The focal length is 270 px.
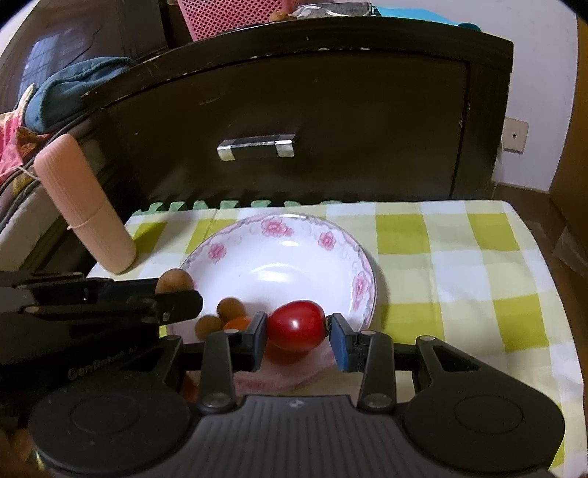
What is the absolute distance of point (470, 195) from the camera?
0.892 feet

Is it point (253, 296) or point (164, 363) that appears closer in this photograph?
point (164, 363)

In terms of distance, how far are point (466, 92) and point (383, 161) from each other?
0.404 ft

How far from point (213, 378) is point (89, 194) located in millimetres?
278

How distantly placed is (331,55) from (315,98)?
1.95 inches

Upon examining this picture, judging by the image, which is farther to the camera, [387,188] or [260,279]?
[387,188]

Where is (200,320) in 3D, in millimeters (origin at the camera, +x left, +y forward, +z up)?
(78, 214, -53)

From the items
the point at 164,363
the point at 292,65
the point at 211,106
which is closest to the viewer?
the point at 164,363

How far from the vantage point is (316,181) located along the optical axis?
317 millimetres

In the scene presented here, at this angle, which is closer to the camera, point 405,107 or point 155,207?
point 405,107

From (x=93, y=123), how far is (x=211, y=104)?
0.713 ft

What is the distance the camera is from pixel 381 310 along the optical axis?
0.227 meters

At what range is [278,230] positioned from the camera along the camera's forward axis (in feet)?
0.926

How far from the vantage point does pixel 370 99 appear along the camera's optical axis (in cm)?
22.9

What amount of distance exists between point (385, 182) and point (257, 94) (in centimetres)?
17.3

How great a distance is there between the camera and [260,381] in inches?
7.21

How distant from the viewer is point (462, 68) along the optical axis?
17.6 centimetres

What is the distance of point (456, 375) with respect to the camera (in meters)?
0.061

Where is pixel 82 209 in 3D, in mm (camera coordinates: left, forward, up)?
(230, 227, 50)

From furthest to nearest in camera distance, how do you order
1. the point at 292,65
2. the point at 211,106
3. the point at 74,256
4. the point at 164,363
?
the point at 74,256
the point at 211,106
the point at 292,65
the point at 164,363

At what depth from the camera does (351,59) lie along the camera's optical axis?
203 mm

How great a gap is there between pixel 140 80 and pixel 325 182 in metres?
0.268

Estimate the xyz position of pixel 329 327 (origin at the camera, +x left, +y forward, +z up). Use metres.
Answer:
(-0.017, 0.133, -0.036)
